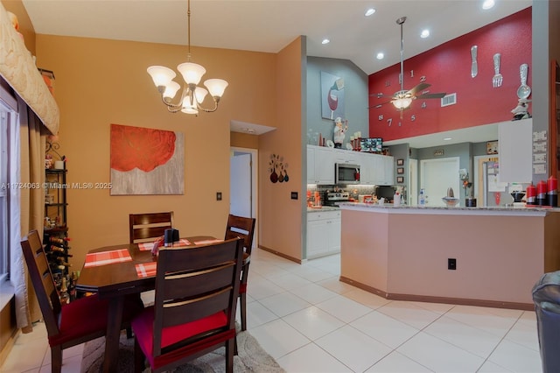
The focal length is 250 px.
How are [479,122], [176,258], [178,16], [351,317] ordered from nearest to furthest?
1. [176,258]
2. [351,317]
3. [178,16]
4. [479,122]

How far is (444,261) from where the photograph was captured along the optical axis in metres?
2.82

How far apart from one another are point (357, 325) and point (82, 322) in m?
2.17

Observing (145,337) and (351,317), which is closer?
(145,337)

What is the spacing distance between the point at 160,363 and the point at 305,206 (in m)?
3.26

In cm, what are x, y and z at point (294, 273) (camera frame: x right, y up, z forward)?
(22, -132, 380)

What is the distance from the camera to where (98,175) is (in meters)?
3.26

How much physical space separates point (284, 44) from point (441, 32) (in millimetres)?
3132

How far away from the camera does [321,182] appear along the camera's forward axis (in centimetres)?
491

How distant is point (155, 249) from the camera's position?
204cm

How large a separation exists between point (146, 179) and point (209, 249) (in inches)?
107

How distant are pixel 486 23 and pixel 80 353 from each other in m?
7.44

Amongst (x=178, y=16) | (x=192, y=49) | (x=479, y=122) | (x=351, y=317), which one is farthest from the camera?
(x=479, y=122)

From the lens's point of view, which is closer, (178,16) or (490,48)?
(178,16)

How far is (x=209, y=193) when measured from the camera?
13.4ft

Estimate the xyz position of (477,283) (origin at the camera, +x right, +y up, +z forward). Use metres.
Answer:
(2.15, -1.05, 2.73)

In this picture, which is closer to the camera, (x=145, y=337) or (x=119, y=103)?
(x=145, y=337)

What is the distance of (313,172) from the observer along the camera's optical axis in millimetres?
4758

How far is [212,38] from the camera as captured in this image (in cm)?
379

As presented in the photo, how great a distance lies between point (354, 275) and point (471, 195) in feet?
15.0

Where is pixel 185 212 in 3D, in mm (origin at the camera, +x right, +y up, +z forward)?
(-1448, -397, 3867)

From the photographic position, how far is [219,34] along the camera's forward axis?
12.2 feet

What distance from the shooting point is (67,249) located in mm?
2820
